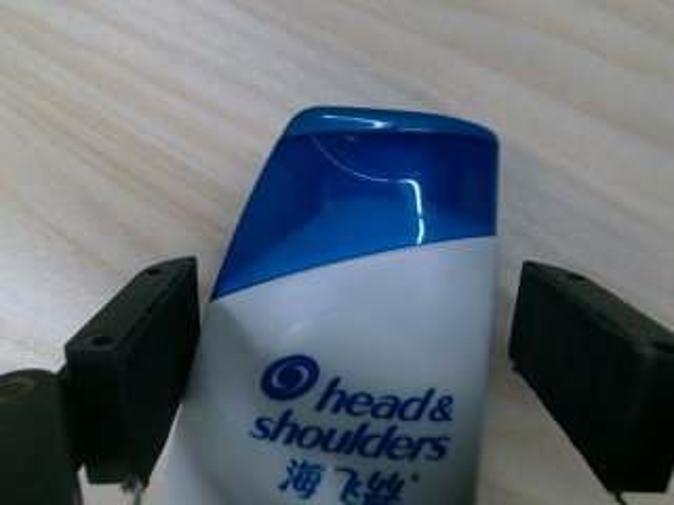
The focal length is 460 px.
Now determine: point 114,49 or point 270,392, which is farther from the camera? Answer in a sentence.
It's point 114,49.
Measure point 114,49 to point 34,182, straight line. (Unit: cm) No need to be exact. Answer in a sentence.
It's about 4 cm.
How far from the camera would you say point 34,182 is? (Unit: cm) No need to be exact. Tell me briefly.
Looks like 11 cm.
